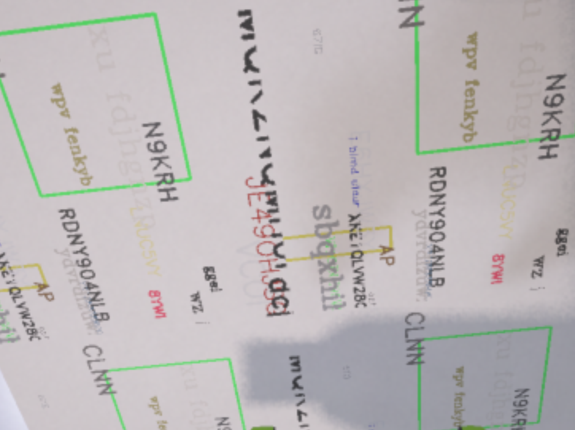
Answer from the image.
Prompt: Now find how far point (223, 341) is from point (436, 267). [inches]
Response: Roughly 2.8 inches in a straight line.

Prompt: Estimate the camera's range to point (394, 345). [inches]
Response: Its depth is about 6.5 inches.

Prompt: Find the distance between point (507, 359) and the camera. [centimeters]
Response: It's roughly 16.6 centimeters from the lens.

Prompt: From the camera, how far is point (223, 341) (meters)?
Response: It's 0.163 meters away.

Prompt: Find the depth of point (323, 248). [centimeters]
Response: Depth: 15.0 centimeters.

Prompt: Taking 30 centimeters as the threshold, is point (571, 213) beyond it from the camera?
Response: No.

